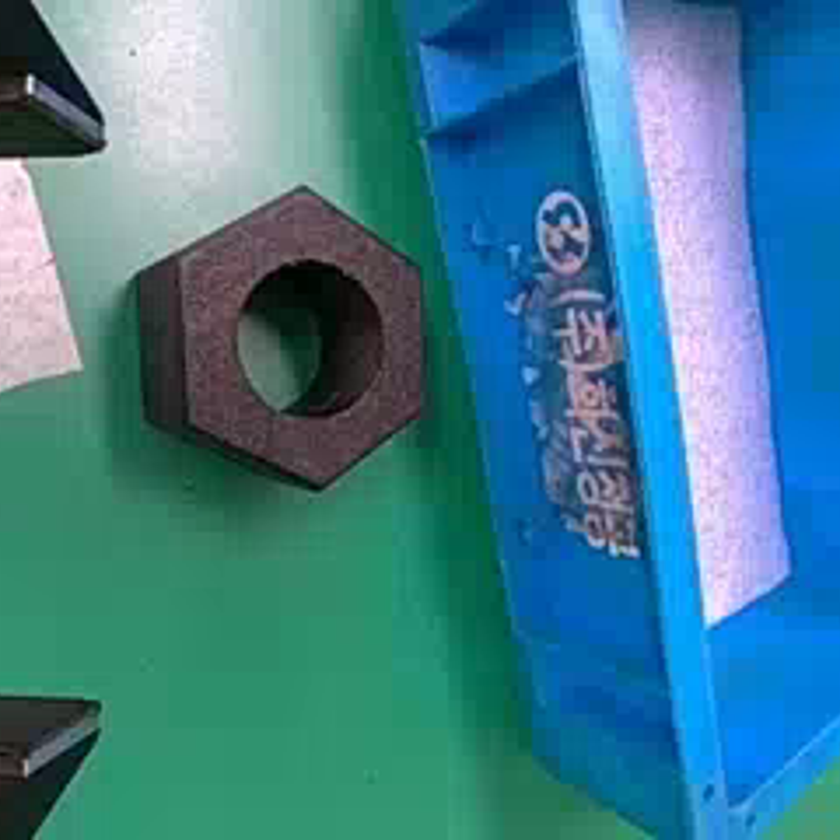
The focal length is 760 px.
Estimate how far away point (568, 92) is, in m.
0.26
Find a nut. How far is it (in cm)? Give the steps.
Location: (299, 253)
Edges: (280, 197), (280, 477)
Size in the image = 477 - 197 = 280 px
Actual size ≈ 8.8 cm
Distance = focal length * actual size / size in the image = 760 * 8.8 / 280 = 23.9 cm
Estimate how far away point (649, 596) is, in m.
0.30
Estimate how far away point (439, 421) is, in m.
0.33
